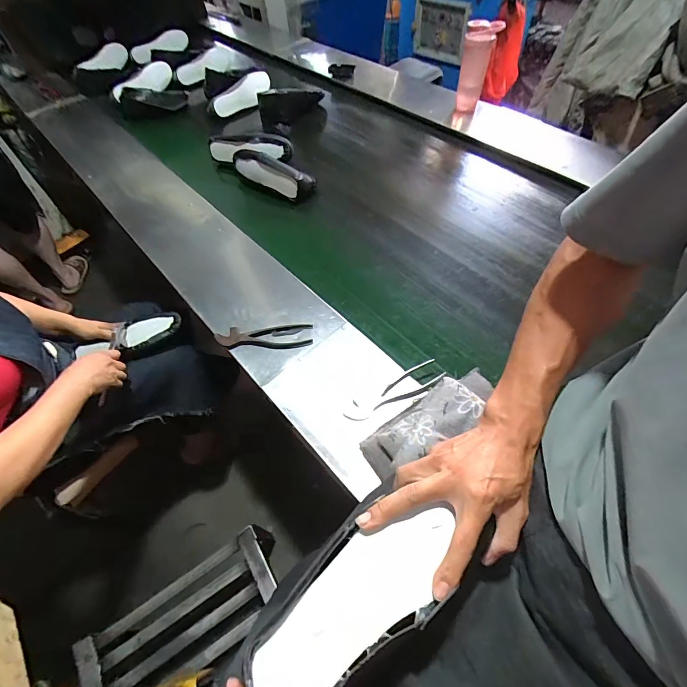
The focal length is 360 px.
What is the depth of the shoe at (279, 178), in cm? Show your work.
Edges: (233, 156), (314, 193)
True size across the line of sight ≈ 24.9 cm
Size in pixels = √((314 - 233)² + (193 - 156)²) = 89 px
Depth = focal length · true size / size in pixels = 360 · 24.9 / 89 = 100.7 cm
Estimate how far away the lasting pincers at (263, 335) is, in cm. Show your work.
Edges: (215, 334), (312, 329)
True size across the line of sight ≈ 19.9 cm
Size in pixels = √((312 - 215)² + (334 - 329)²) = 97 px
Depth = focal length · true size / size in pixels = 360 · 19.9 / 97 = 73.9 cm
